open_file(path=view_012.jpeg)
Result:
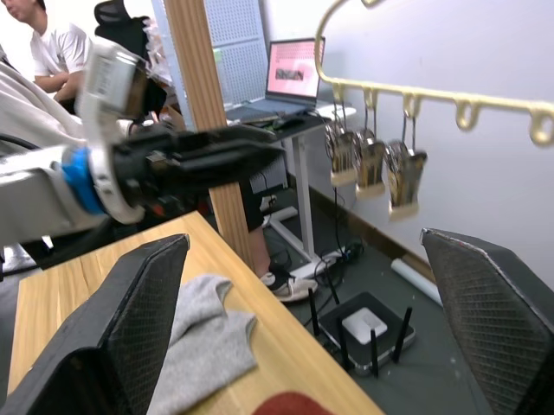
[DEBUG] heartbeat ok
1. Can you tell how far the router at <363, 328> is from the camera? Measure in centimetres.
106.5 centimetres
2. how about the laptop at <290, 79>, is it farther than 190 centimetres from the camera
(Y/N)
N
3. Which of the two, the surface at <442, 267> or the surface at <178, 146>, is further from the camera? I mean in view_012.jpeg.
the surface at <178, 146>
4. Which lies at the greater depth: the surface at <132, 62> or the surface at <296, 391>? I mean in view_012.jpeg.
the surface at <296, 391>
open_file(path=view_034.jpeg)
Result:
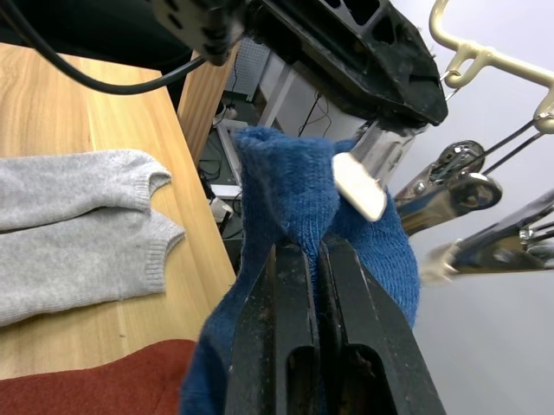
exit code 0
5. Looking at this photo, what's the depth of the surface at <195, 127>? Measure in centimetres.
45.6 centimetres
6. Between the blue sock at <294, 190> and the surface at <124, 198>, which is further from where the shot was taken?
the surface at <124, 198>
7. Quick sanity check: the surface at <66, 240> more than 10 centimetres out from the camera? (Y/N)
Y
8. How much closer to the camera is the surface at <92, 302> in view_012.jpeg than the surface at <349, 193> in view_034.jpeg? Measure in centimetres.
4.4 centimetres
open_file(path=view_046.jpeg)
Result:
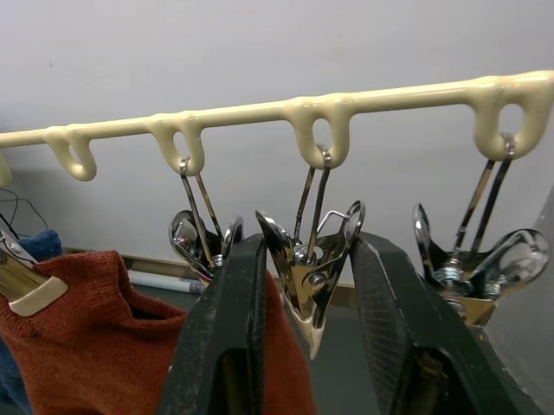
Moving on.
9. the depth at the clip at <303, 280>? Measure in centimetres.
10.6 centimetres
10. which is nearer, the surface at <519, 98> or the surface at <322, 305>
the surface at <519, 98>
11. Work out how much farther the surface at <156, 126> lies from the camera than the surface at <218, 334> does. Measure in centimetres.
5.0 centimetres
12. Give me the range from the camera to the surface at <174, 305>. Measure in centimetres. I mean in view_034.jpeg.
26.5 centimetres
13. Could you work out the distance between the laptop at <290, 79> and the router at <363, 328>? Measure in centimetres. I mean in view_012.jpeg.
95.1 centimetres
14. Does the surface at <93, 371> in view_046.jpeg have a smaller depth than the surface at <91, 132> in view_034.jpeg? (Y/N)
Y
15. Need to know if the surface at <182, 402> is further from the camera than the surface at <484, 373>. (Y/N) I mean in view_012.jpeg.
Y
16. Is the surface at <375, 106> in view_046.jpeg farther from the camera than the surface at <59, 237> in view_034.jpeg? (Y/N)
N
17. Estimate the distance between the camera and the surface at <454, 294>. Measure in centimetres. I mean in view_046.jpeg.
10.0 centimetres
